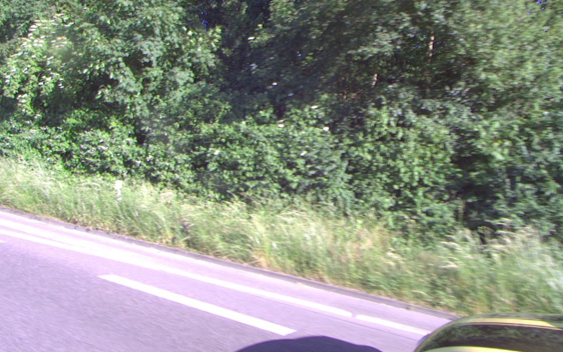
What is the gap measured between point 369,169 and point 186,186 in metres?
5.31

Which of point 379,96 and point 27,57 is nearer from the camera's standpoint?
point 379,96

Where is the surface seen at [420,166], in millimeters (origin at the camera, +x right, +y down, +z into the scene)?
(3164, -210, 10961)

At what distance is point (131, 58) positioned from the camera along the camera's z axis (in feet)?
49.7

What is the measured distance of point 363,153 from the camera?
447 inches

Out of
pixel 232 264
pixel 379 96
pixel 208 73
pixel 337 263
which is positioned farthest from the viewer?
pixel 208 73

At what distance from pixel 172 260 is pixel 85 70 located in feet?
25.7

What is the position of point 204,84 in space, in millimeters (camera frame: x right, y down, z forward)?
(-2397, -2695, 14649)

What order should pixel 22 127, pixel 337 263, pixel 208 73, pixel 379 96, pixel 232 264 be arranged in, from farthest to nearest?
pixel 22 127 > pixel 208 73 > pixel 379 96 > pixel 232 264 > pixel 337 263

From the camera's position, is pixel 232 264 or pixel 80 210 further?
pixel 80 210

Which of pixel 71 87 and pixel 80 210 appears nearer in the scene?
pixel 80 210

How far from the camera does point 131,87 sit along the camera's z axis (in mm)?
14003

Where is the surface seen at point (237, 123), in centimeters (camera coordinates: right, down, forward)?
(-119, -135, 1266)

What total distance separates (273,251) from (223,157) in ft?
15.5

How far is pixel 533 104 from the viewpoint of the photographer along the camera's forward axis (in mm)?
11385

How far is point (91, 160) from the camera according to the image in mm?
15235

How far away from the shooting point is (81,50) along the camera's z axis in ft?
47.1

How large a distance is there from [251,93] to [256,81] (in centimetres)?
36

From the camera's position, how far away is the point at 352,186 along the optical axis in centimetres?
1155

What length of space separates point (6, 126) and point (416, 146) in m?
15.8

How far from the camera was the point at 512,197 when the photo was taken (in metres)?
9.71

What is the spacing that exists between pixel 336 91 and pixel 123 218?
20.3 ft

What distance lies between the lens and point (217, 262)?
30.9ft
